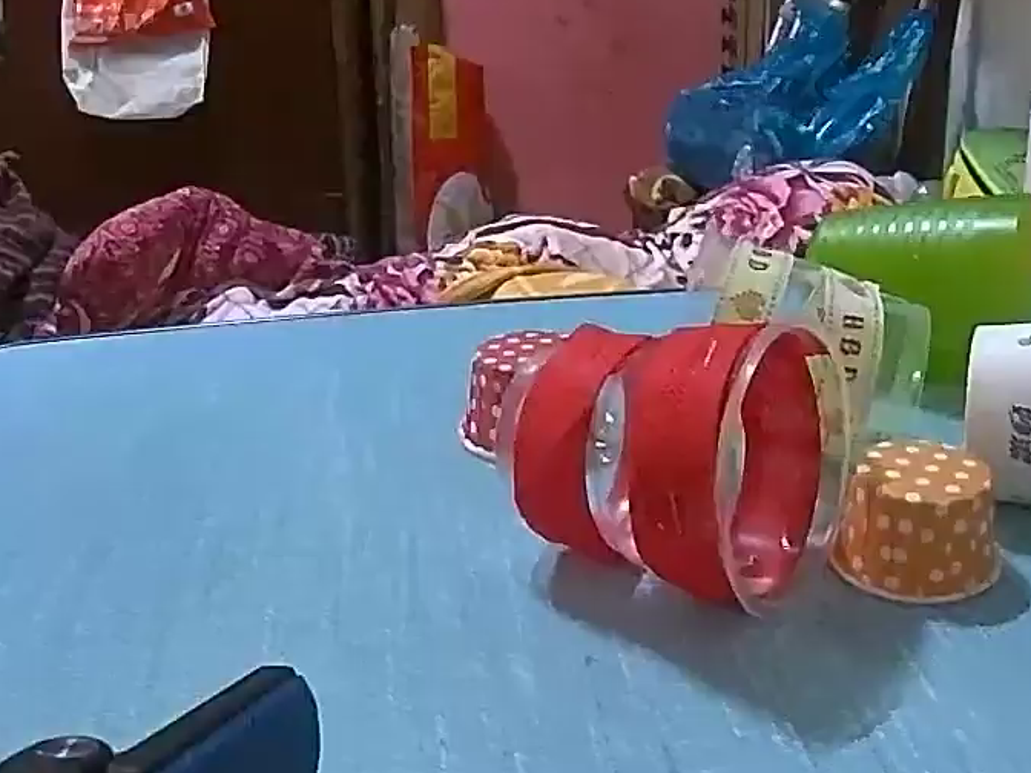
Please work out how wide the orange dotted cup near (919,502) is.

Close to 4.0 centimeters.

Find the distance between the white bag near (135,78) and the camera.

I'd say 219.7 centimeters.

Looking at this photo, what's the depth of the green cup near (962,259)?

Estimated at 40.3 centimeters.

